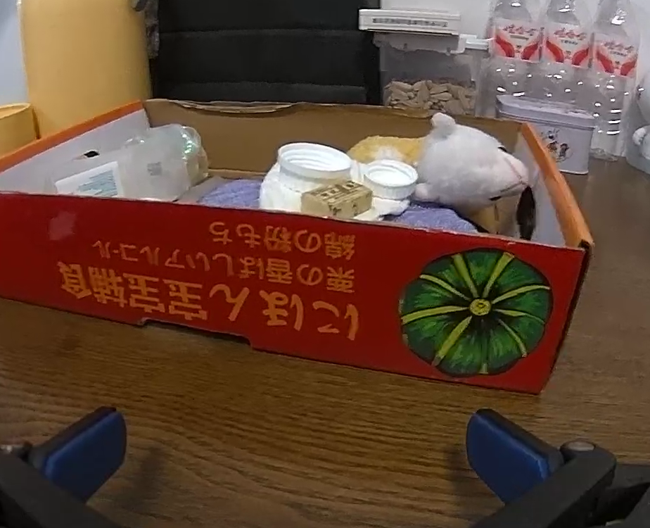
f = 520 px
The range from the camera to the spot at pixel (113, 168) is 11.5 in.
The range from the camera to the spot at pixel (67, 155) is 13.5 in.
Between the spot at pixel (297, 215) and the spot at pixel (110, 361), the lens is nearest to the spot at pixel (297, 215).
